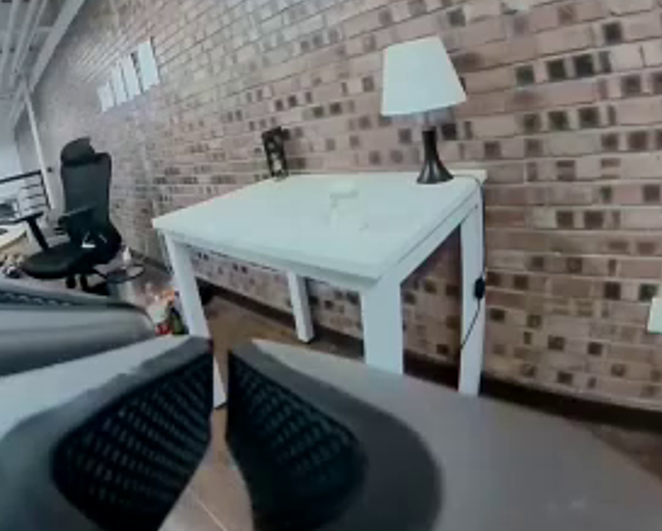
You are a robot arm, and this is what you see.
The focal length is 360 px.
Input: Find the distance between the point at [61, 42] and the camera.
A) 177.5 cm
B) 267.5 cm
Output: B)
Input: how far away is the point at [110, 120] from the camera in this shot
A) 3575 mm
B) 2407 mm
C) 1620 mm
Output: B)
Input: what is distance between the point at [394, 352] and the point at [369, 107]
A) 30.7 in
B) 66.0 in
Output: A)
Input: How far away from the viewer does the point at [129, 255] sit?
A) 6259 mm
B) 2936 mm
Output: B)
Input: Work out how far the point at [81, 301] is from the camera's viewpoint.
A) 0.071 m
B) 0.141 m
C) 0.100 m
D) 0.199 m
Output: C)
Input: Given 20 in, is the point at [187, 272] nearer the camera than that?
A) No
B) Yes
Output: A)
